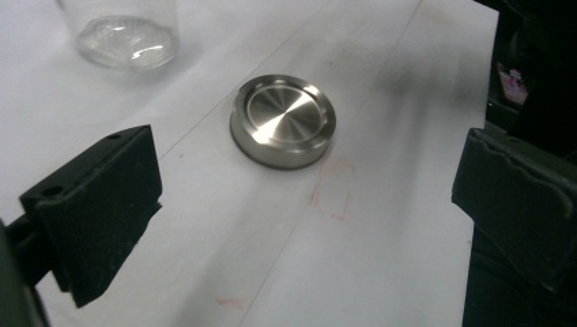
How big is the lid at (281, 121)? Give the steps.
True span: about 6.9 cm
Endpoints: (233, 105), (332, 138)
Span in pixels = sqrt((332 - 233)^2 + (138 - 105)^2) = 104 px
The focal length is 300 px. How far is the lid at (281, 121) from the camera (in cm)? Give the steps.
Distance from the camera = focal length * true span / span in pixels = 300 * 6.9 / 104 = 19.9 cm
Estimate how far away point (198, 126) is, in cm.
20.2
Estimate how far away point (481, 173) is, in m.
0.077
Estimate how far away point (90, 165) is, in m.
0.064
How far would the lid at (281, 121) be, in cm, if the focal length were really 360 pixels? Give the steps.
Distance from the camera = focal length * true span / span in pixels = 360 * 6.9 / 104 = 23.9 cm
